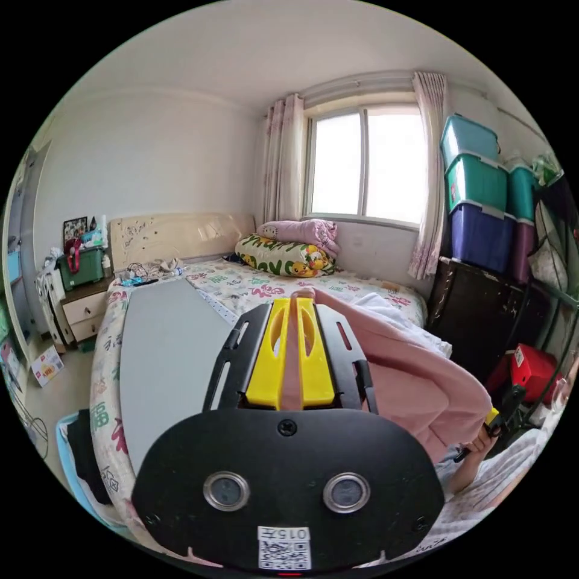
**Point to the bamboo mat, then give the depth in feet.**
Not in frame.

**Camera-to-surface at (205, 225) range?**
8.9ft.

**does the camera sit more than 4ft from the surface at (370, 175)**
Yes.

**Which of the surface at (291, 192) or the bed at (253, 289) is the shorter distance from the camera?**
The bed at (253, 289).

